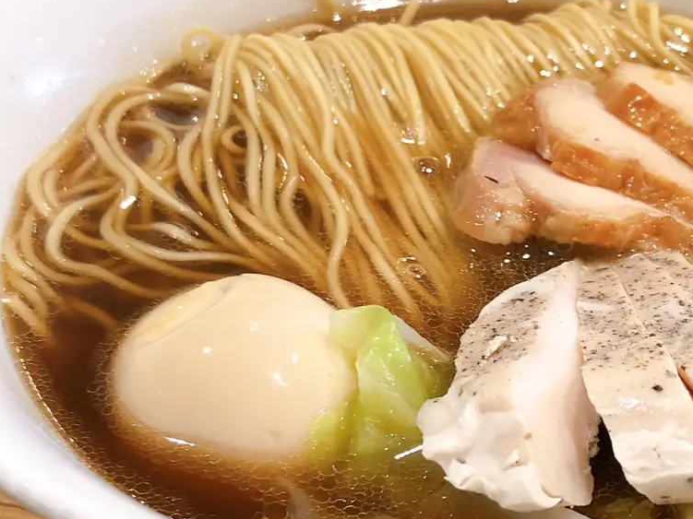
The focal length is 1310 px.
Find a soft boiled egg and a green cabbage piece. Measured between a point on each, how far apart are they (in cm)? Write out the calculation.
Soft boiled egg: at (232, 370), depth ≈ 25.7 cm
Green cabbage piece: at (379, 388), depth ≈ 25.6 cm
Difference in the image plane ≈ 2.9 cm
Depth difference = 25.7 - 25.6 = 0.1 cm
Straight-line distance = √(difference in the image plane² + depth difference²) = √(2.9² + 0.1²) = 2.9 cm
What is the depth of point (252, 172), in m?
0.330
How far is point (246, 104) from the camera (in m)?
0.345
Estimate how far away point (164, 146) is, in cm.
33.3
